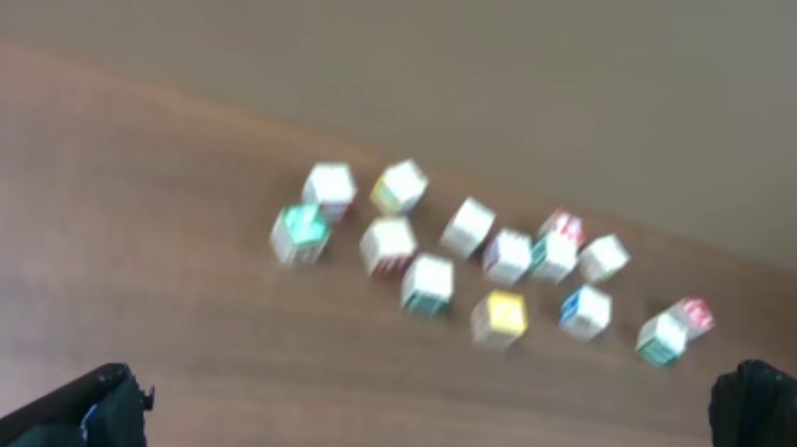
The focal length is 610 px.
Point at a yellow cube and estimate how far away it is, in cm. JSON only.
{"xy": [498, 317], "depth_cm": 47.3}
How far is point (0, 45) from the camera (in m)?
0.461
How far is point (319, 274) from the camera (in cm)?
45.7
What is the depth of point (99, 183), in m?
0.426
